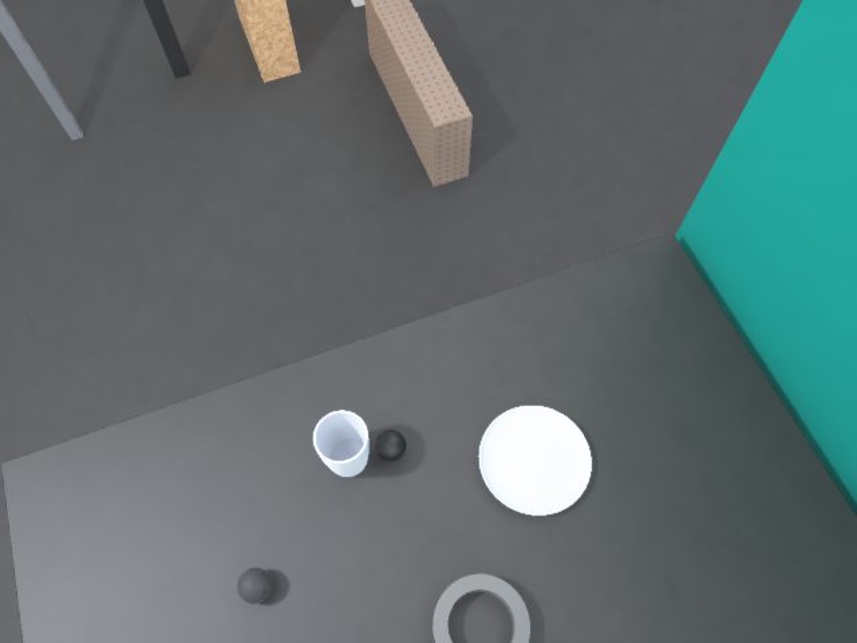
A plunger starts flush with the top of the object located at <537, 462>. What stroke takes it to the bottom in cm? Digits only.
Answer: 1
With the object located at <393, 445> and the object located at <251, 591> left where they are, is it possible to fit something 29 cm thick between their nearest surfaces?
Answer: nope
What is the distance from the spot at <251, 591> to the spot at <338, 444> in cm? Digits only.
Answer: 21
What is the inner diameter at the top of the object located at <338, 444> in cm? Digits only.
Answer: 6
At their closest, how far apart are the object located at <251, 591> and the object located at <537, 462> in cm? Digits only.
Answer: 28
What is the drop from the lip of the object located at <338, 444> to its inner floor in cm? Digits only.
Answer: 9
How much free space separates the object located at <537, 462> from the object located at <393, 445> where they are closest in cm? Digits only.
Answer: 9
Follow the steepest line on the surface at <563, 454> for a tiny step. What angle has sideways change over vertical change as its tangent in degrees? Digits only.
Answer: 90
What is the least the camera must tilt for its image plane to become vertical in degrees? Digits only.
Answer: 63
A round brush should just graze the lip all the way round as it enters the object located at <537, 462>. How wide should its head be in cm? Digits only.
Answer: 14
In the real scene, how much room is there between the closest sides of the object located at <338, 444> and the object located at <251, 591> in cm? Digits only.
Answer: 14
